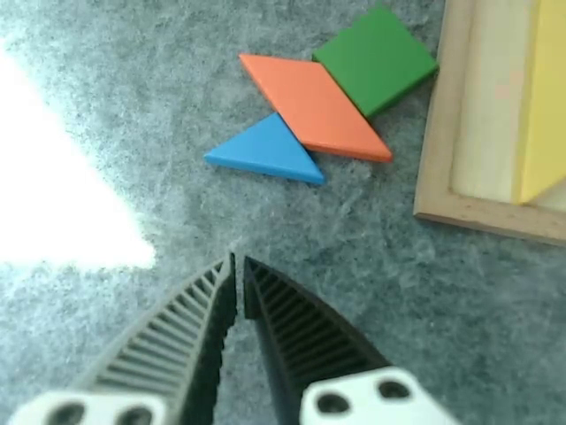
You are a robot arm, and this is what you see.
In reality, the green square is 3 cm wide.
